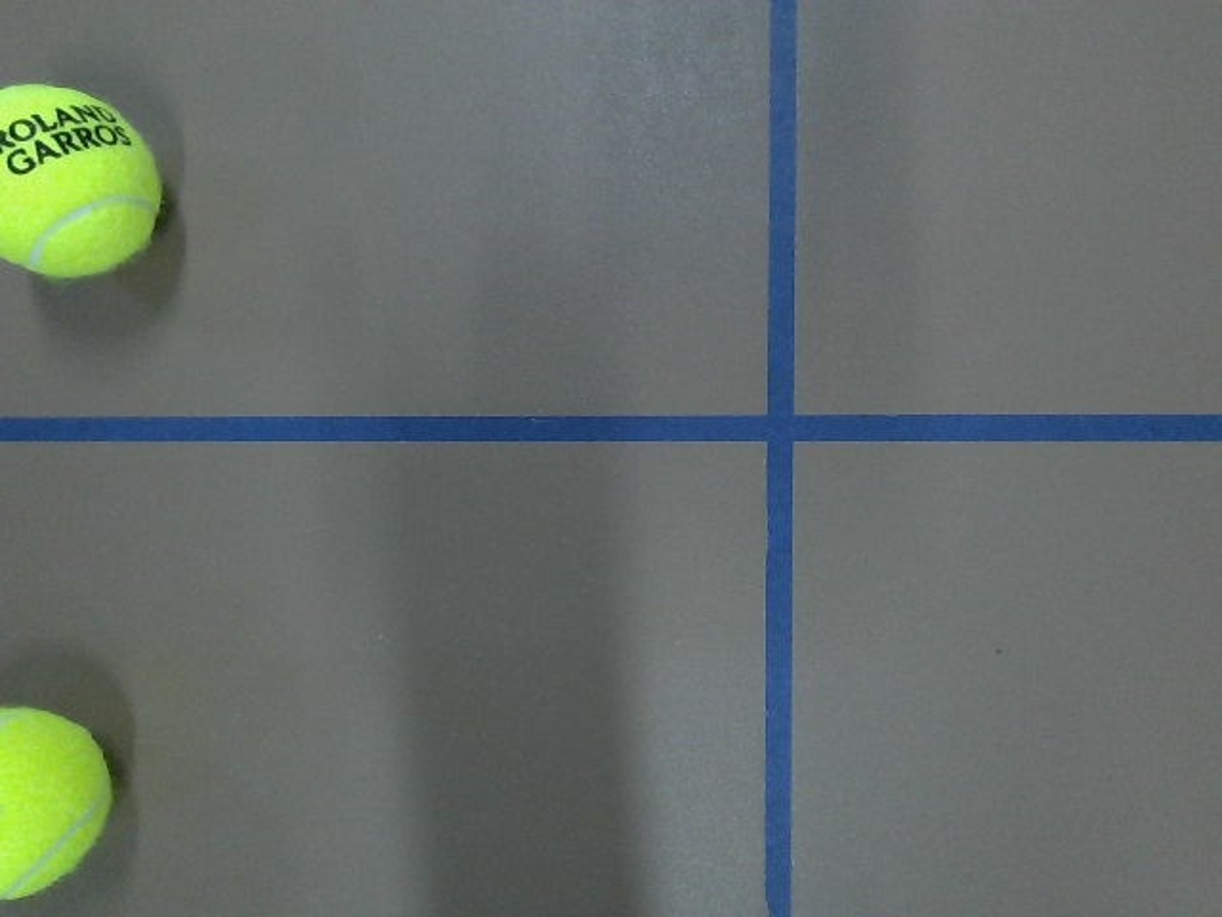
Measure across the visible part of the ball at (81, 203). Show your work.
Actual size ≈ 6.5 cm
Endpoints: (81, 92), (81, 276)
Size in pixels = 276 - 92 = 184 px
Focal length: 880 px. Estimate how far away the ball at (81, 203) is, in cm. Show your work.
Distance from the camera = focal length · actual size / size in pixels = 880 · 6.5 / 184 = 31.1 cm
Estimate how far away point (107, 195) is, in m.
0.312
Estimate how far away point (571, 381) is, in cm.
34.6
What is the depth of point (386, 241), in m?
0.352
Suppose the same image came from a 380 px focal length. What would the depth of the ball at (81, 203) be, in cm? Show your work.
Distance from the camera = focal length · actual size / size in pixels = 380 · 6.5 / 184 = 13.4 cm
